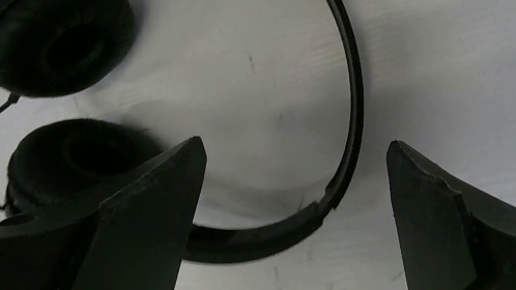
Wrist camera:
If a banner gradually covered the image from the bottom up, which of the earcup at [66, 156] or the headphones at [57, 22] would be hidden first?
a) the earcup
b) the headphones

a) the earcup

Should a stitched panorama frame go on the left or right edge to reveal more space on the earcup at [66, 156]'s side of the gripper?
a) right
b) left

b) left

Which direction, right or left, would you tug the headphones at [57, 22] to get it farther from the middle of the image?
a) right
b) left

b) left

Is the headphones at [57, 22] more or less of a hazard to an arm working on the left side of the view than to one on the right?
a) more
b) less

a) more

Would swinging the camera right bring the earcup at [66, 156] closer to the middle of the image?
a) yes
b) no

b) no

